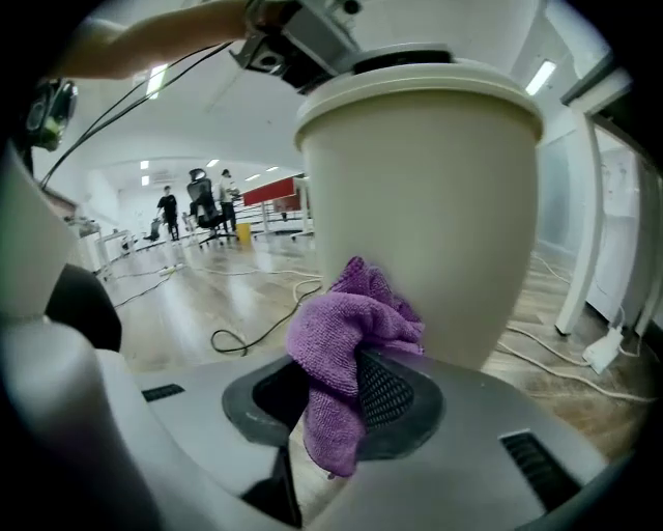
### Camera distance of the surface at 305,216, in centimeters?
208.9 cm from the camera.

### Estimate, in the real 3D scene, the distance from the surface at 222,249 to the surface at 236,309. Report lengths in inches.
65.3 in or so.

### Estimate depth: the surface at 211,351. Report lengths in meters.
Its depth is about 0.319 m.

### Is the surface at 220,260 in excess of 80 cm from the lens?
yes

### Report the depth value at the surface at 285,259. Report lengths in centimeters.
Maybe 110.8 cm.

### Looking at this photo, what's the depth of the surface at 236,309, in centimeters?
It's roughly 51.0 cm from the lens.

